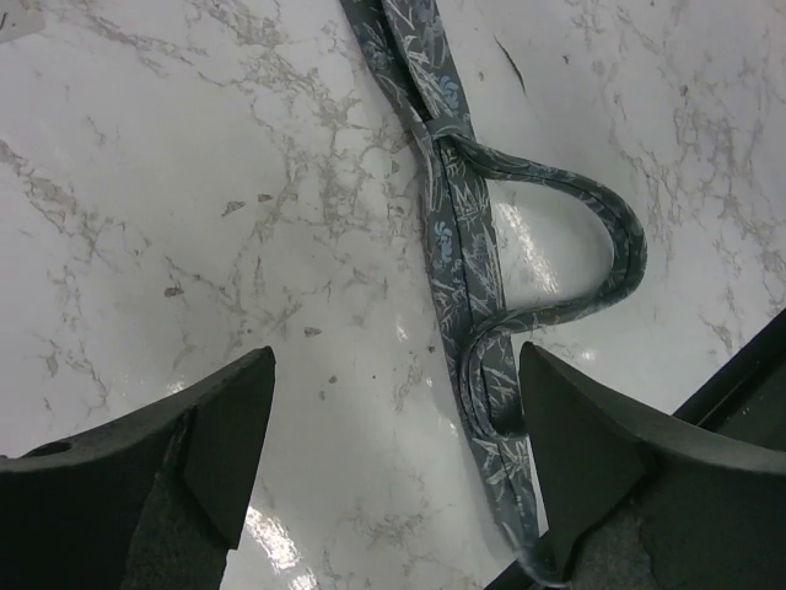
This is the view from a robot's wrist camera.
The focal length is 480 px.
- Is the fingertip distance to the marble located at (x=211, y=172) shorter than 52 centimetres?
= Yes.
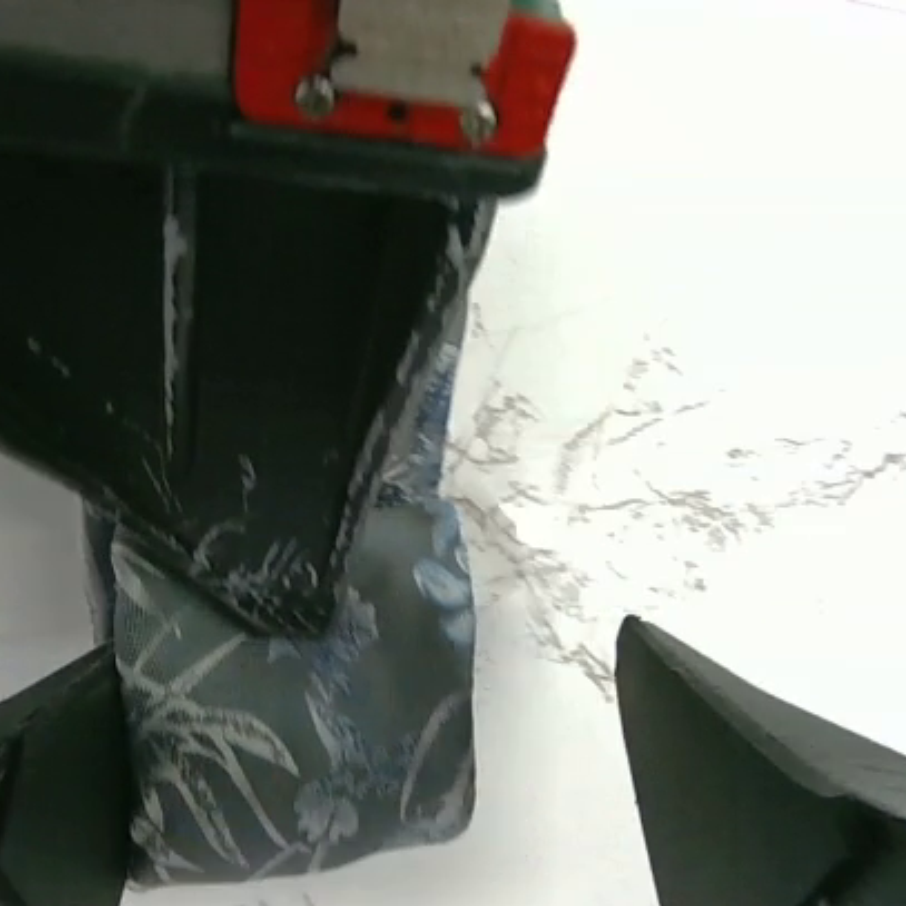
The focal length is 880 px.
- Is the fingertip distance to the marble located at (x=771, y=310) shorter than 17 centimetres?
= Yes.
